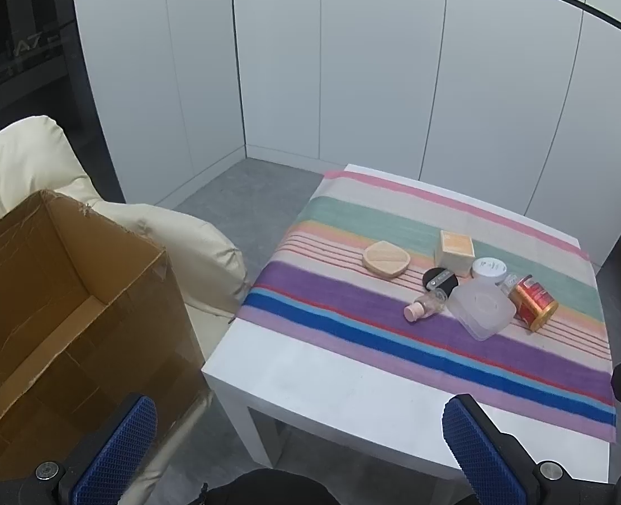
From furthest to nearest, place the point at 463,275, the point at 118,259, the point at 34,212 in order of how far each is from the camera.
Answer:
the point at 463,275, the point at 34,212, the point at 118,259

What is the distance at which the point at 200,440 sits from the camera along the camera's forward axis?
2.333 ft

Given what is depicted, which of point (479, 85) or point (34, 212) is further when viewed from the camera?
point (479, 85)

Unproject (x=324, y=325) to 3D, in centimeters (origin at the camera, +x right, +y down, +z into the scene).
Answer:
(1.8, 9.0, 42.0)

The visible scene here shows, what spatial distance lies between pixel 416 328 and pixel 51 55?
3.822ft

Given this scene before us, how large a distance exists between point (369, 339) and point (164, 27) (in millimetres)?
1281

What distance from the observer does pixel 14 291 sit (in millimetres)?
364

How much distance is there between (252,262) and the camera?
117.9 centimetres

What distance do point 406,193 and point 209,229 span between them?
0.395 meters

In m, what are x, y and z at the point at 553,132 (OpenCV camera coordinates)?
(0.866, -0.462, 0.954)

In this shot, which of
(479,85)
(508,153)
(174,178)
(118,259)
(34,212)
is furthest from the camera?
(174,178)

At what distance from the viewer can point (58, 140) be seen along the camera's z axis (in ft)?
1.622

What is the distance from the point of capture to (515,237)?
573 millimetres

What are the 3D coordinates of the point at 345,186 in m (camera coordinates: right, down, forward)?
(0.068, -0.131, 0.669)

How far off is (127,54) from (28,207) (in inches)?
34.56

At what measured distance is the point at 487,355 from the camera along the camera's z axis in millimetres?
386

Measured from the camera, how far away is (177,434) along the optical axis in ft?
1.213

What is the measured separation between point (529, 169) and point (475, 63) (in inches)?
17.31

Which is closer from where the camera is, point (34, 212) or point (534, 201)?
point (34, 212)

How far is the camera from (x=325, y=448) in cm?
72.5

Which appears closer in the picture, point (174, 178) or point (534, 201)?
point (534, 201)

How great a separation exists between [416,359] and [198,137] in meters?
1.362

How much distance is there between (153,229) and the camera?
46.8 cm
